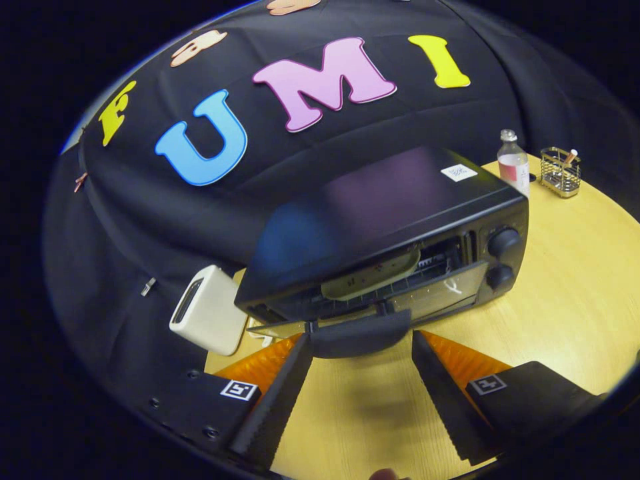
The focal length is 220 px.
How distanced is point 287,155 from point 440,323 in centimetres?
63.0

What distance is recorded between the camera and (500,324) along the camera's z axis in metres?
0.192

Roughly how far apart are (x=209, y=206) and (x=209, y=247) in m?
0.190

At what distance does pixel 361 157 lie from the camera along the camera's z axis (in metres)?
0.629

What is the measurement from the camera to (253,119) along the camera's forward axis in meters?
0.545

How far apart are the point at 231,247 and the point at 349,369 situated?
673mm

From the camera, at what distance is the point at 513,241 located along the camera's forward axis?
11.5 centimetres

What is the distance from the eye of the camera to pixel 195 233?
2.426ft

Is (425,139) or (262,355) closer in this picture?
(262,355)

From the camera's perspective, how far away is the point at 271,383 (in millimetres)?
85

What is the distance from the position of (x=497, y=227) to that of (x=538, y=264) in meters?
0.223

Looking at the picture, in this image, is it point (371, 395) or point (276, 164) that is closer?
point (371, 395)

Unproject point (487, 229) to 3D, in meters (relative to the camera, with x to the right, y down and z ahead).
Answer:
(0.119, -0.010, 0.123)

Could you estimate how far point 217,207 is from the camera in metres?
0.703

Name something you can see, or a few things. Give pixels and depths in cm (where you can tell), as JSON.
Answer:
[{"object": "small bottle", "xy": [513, 162], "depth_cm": 23.1}, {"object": "wire basket", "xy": [560, 171]}, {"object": "toaster oven", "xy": [385, 227]}, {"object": "wooden table", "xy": [578, 300]}, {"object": "cream box", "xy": [208, 310], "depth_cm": 40.3}, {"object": "dark handle", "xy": [359, 333]}]

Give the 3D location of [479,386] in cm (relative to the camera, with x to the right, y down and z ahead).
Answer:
(6.0, 6.9, 5.0)

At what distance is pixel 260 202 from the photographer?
0.707m

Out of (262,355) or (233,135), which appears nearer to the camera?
(262,355)
